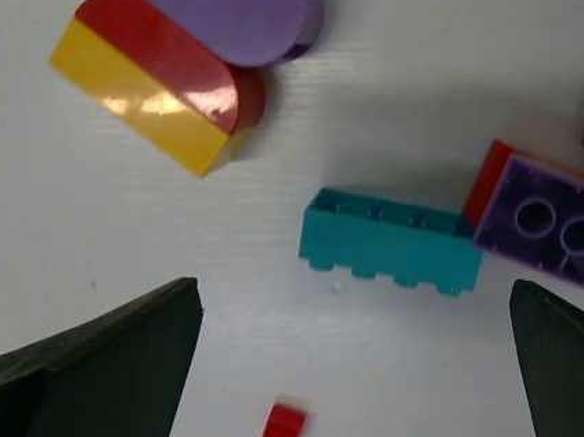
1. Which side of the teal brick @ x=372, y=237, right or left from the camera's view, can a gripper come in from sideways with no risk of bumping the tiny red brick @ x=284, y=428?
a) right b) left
a) right
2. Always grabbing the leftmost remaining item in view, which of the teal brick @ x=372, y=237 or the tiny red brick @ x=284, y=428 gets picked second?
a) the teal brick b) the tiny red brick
a) the teal brick
